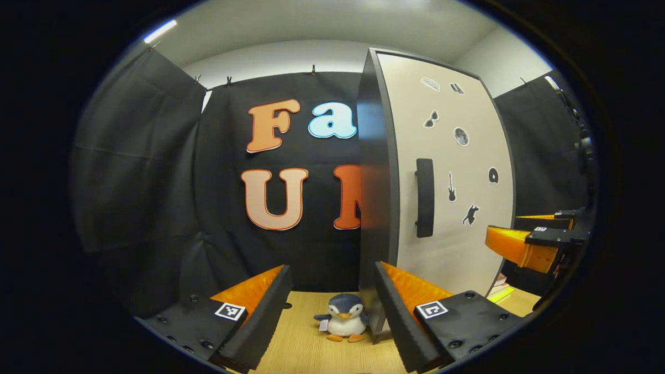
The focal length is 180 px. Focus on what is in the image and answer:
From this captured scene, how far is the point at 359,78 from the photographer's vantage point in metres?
0.847

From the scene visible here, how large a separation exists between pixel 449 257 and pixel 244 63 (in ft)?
5.200

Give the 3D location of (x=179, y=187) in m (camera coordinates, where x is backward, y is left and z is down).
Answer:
(-0.594, 0.714, 0.001)

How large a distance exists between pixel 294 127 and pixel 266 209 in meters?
0.447

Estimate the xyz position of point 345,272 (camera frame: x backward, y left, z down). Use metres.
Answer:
(-0.710, -0.060, 0.436)

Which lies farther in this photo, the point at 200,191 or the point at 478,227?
the point at 200,191

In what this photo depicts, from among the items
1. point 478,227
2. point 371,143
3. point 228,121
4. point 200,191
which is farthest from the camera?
point 228,121

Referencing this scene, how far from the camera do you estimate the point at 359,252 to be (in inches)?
27.98

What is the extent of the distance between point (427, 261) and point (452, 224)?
0.301ft

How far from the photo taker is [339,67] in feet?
2.812

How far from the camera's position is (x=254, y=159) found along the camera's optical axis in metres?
0.753

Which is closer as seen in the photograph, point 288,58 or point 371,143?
point 371,143

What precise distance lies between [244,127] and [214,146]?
7.76 inches

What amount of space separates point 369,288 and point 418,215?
0.324m

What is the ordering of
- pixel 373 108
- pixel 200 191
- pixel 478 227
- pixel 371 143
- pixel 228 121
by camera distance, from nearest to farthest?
pixel 478 227 → pixel 373 108 → pixel 371 143 → pixel 200 191 → pixel 228 121

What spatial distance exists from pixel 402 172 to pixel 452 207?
0.131m

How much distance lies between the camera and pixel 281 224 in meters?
0.724

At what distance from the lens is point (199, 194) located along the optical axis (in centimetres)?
68.3

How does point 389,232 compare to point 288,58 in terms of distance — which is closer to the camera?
point 389,232

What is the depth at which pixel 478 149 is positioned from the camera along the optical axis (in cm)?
28.2

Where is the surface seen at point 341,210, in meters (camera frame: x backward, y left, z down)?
(-0.715, -0.038, 0.108)

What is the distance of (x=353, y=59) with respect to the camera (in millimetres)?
866

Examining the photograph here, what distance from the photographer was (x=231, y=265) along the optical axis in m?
0.712
